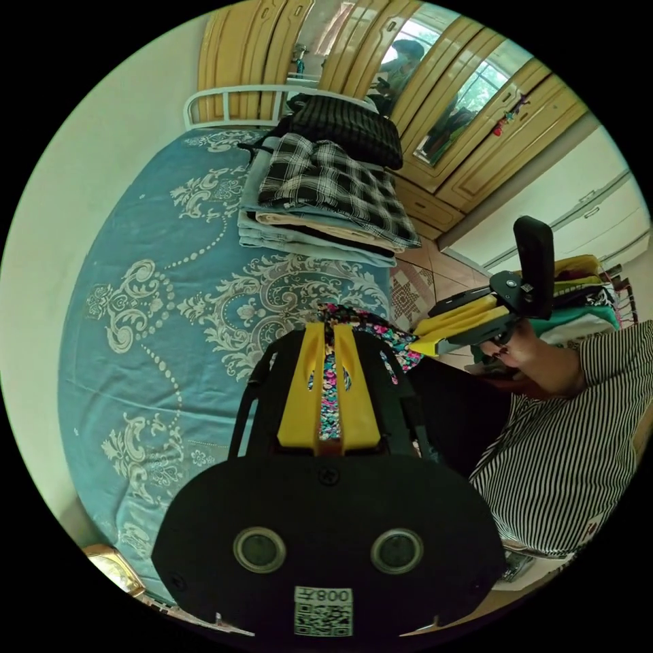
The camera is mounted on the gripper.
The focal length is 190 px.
I'm wondering how far the point at (x=301, y=177) is from the point at (x=419, y=201). Answer in centimeters.
Around 127.2 cm
From where this photo was taken, how far away is the point at (x=232, y=265) in centimeters?
Around 42.5 cm
From the camera's viewpoint, is the point at (x=301, y=177) closer in than the point at (x=371, y=167)? Yes or no?
Yes
